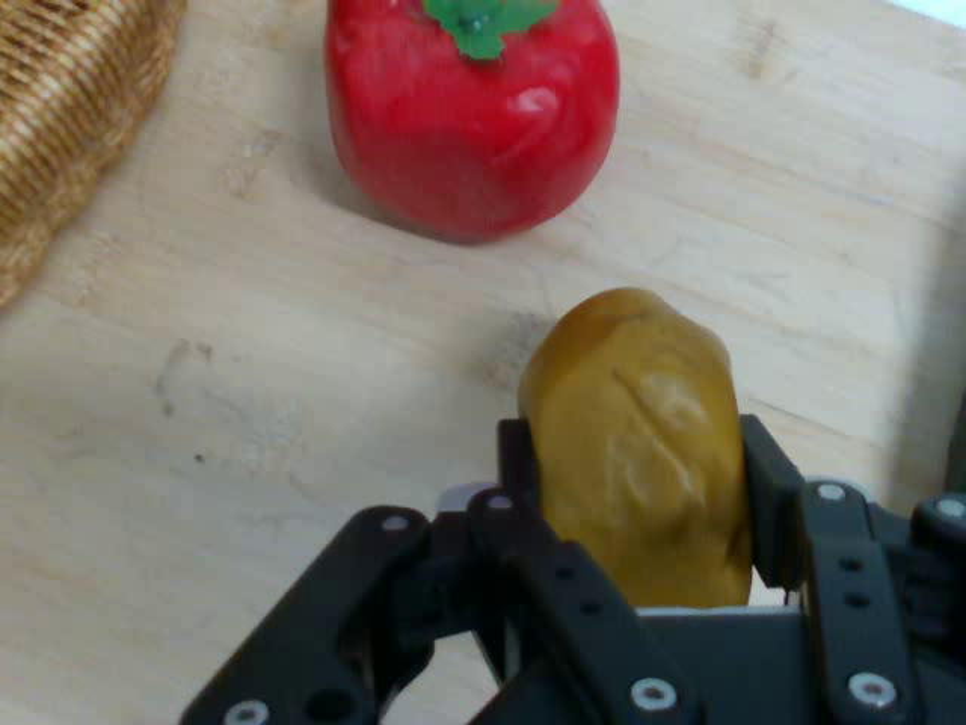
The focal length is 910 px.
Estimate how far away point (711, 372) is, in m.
0.179
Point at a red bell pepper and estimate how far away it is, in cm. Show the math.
Position in the image: (473, 114)
Opposite edges: (331, 121), (615, 121)
Apparent size = 615 − 331 = 284 px
Actual size ≈ 7.0 cm
Distance = focal length × actual size ÷ apparent size = 910 × 7.0 ÷ 284 = 22.4 cm
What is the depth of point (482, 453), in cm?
24.2
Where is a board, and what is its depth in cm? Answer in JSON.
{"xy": [272, 393], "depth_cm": 24.4}
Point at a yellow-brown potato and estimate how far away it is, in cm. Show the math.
Position in the image: (642, 438)
Opposite edges: (538, 468), (741, 437)
Apparent size = √((741 − 538)² + (468 − 437)²) = 205 px
Actual size ≈ 3.9 cm
Distance = focal length × actual size ÷ apparent size = 910 × 3.9 ÷ 205 = 17.3 cm
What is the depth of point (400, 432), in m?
0.243
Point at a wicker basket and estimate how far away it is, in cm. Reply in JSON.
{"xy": [61, 106], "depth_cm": 22.7}
